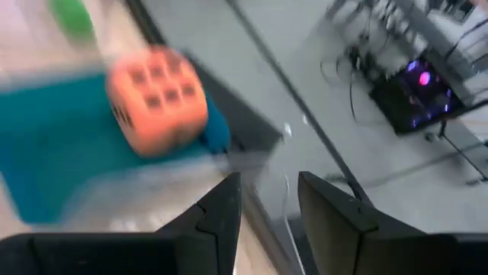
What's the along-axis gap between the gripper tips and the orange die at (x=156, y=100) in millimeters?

134 millimetres

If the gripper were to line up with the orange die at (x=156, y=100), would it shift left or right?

left

